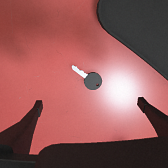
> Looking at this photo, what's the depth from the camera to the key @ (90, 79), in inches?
It's about 8.8 inches away.
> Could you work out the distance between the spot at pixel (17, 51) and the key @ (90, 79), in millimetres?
Close to 101 millimetres.
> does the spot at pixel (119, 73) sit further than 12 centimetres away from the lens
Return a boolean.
true
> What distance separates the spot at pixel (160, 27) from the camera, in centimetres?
Estimated at 20.8 centimetres.
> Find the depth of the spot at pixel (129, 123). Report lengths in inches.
Maybe 10.1 inches.
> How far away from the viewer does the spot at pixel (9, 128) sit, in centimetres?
9.8 centimetres or so.
